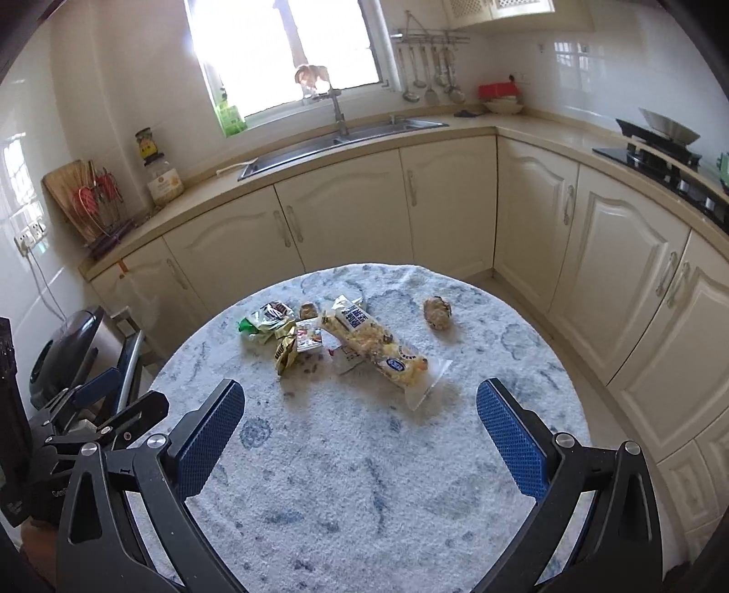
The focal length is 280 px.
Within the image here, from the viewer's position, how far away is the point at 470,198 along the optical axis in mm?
975

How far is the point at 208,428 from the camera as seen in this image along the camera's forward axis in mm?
76

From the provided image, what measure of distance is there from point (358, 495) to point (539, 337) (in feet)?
0.796

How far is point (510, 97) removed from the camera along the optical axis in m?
1.028

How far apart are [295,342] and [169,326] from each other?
941mm

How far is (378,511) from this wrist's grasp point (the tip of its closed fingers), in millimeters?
143

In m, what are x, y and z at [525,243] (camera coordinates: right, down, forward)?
(0.660, -0.221, 0.956)

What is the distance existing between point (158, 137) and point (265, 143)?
0.539 metres

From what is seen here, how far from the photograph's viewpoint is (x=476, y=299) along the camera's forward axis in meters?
0.326

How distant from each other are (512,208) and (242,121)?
1.234 metres

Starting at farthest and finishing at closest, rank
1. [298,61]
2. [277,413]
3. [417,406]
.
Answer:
[298,61]
[277,413]
[417,406]

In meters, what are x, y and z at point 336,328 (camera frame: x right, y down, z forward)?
(-0.022, 0.030, 0.293)

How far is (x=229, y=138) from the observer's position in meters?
1.050

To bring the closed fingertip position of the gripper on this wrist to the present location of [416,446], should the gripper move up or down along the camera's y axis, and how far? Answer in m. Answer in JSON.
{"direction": "down", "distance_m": 0.090}

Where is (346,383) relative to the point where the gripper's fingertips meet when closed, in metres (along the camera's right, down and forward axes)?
(-0.012, 0.049, 0.153)

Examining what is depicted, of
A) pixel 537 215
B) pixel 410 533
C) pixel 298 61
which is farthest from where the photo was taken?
pixel 298 61

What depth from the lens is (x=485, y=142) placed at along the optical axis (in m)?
0.838

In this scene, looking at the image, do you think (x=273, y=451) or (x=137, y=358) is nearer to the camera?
(x=273, y=451)

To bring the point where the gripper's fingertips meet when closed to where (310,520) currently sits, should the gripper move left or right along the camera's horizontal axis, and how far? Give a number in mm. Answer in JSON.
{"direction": "left", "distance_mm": 40}

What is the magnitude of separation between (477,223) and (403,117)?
2.193 ft

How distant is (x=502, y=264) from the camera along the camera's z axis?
45.93 inches

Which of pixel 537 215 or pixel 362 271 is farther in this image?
pixel 537 215

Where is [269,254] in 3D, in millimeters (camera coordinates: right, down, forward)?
(-296, -153, 906)

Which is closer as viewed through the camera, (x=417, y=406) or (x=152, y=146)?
(x=417, y=406)

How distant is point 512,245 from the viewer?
1.043 m

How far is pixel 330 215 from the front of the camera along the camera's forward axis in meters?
0.883

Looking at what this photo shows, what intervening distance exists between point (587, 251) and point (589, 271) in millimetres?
67
